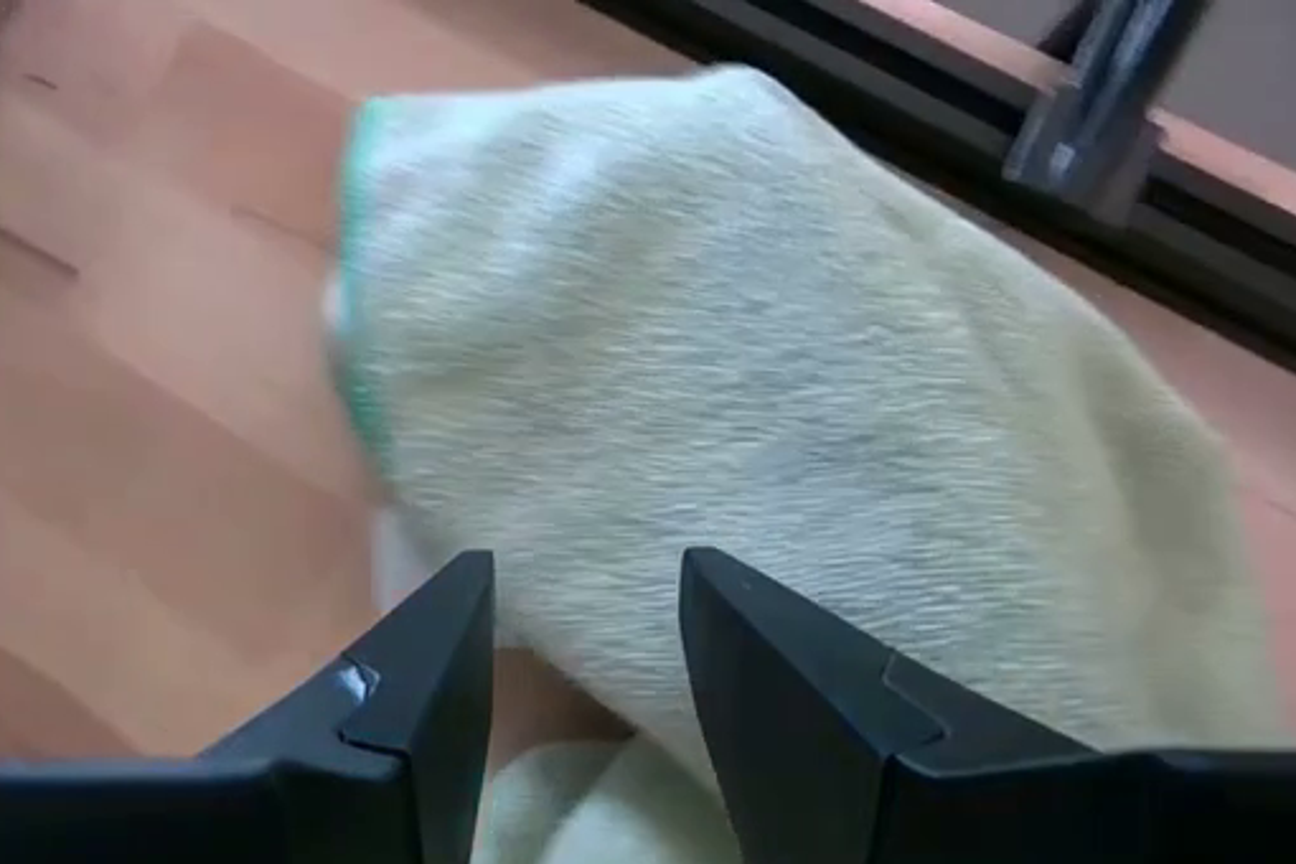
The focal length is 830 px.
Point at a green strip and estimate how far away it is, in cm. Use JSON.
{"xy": [357, 382], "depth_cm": 16.6}
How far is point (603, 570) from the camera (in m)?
0.139
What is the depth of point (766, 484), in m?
0.134
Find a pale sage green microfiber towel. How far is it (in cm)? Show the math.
Location: (695, 344)
Edge pixels: (374, 454), (1169, 393)
Apparent size = √((1169 - 374)² + (454 - 393)²) = 797 px
Actual size ≈ 14.7 cm
Distance = focal length × actual size / apparent size = 830 × 14.7 / 797 = 15.3 cm
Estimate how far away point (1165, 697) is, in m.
0.142
